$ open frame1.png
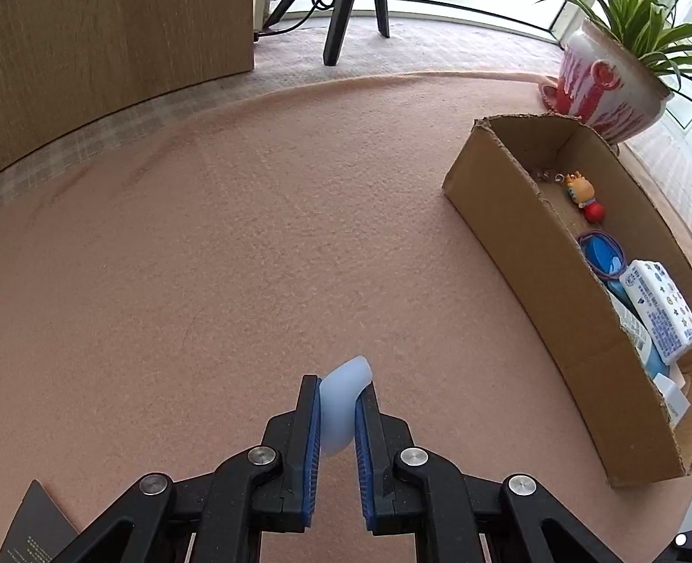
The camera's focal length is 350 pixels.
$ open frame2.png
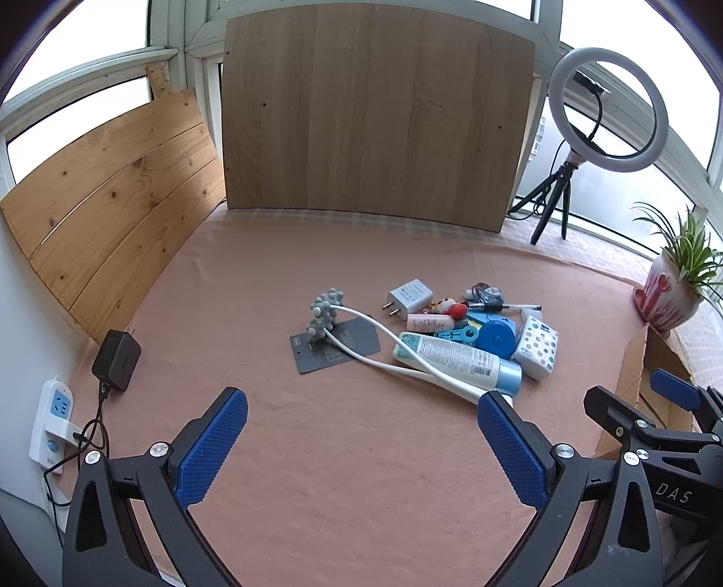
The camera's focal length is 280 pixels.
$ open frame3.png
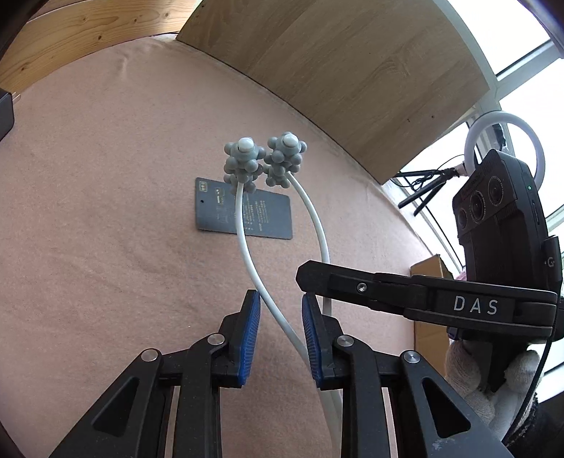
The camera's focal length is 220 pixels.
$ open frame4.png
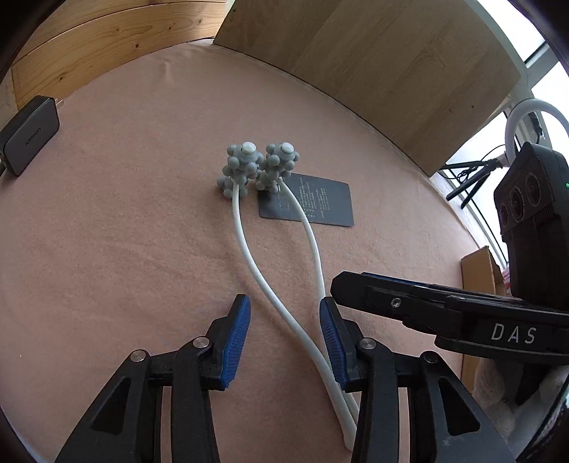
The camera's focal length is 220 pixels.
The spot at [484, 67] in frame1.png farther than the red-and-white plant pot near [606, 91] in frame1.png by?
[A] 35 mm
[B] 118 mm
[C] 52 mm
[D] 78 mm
[B] 118 mm
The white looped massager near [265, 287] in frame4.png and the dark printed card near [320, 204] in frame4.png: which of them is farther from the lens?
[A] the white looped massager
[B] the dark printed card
[B] the dark printed card
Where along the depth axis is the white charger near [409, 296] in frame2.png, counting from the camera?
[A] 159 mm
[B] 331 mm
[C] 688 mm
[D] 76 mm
[B] 331 mm
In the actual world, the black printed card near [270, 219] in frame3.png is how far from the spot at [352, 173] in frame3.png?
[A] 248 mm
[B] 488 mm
[A] 248 mm
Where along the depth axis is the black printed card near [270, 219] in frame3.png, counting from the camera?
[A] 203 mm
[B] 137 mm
[A] 203 mm
